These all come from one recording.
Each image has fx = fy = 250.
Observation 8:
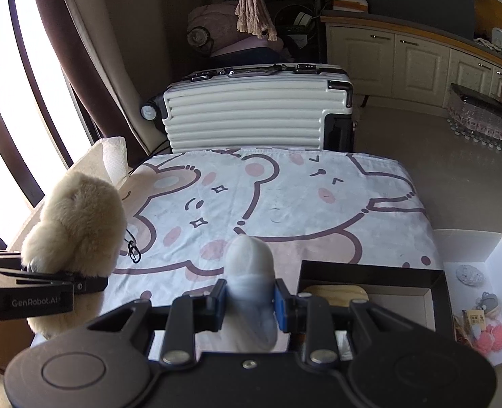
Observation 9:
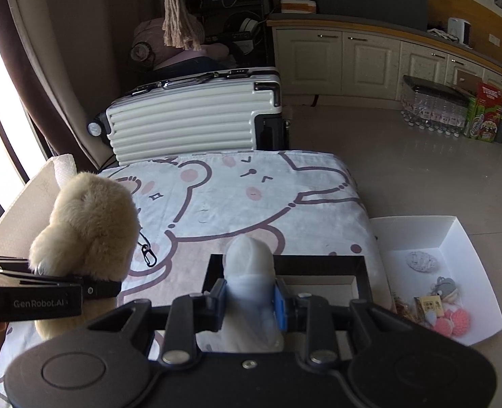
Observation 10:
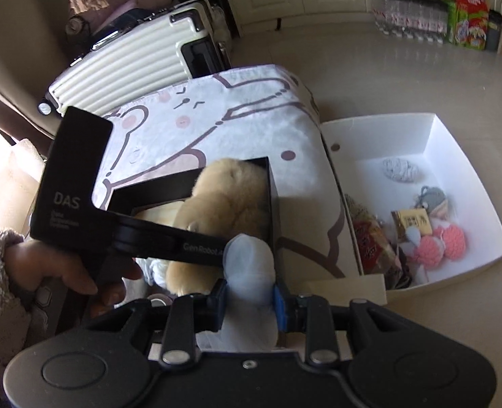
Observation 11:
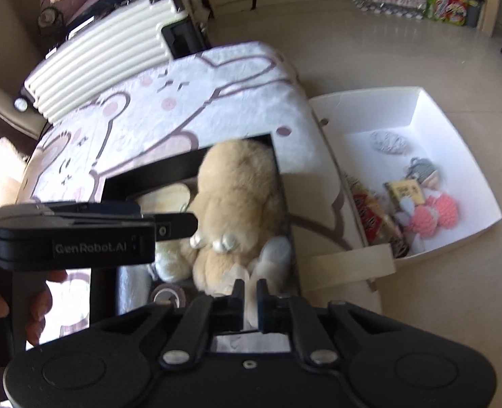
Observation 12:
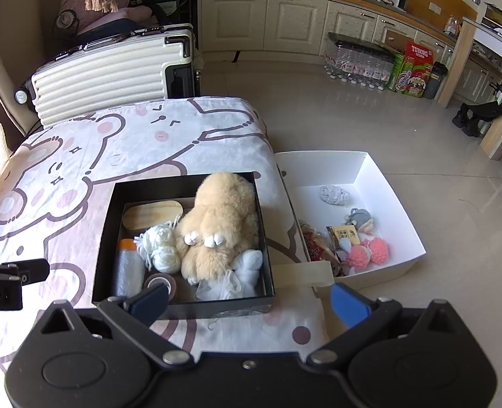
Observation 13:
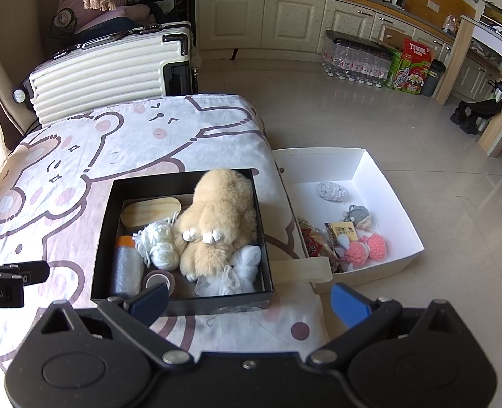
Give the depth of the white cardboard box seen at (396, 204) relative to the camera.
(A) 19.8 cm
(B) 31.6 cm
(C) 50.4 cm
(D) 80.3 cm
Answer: C
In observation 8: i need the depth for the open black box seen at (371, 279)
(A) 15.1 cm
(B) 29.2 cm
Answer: B
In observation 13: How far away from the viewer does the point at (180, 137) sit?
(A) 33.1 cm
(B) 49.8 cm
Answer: B
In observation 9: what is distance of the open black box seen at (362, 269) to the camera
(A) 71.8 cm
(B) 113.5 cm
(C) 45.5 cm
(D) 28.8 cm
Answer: D
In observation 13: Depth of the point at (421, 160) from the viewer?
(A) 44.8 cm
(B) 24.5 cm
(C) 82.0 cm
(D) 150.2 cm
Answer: C
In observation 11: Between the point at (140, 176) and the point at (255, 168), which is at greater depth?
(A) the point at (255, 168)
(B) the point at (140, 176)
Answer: B
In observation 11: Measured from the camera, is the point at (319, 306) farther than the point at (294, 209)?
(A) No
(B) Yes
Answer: A
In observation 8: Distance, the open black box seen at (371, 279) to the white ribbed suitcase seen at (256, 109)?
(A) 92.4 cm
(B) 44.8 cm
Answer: B
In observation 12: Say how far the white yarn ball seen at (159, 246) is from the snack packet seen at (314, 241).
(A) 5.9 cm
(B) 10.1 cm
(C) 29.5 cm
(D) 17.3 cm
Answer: C
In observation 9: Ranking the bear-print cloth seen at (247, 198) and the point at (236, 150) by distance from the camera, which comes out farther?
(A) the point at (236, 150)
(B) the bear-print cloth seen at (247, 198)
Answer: A
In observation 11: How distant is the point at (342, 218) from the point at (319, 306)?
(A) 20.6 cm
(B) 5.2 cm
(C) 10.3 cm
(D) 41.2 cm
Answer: C
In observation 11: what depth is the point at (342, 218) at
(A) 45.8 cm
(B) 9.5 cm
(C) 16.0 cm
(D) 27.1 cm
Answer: D
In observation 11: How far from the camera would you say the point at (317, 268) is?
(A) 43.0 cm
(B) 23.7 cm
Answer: B
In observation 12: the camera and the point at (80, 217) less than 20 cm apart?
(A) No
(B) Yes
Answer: A
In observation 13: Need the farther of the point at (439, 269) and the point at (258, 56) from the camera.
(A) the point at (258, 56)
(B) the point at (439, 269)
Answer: A
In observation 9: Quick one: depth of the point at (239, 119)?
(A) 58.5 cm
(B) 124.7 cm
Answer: A
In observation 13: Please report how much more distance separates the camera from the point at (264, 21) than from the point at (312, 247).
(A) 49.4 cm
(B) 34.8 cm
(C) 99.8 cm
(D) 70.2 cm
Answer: D
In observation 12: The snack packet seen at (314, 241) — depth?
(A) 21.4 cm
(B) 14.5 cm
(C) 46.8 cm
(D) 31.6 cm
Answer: C
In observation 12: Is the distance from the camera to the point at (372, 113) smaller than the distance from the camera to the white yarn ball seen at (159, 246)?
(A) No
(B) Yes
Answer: A
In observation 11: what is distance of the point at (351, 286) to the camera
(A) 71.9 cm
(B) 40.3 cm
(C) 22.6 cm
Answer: C
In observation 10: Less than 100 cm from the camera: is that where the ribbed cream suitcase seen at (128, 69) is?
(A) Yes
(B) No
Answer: A
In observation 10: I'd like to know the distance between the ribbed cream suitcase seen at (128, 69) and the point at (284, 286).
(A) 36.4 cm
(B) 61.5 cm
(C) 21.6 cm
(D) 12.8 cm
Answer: B
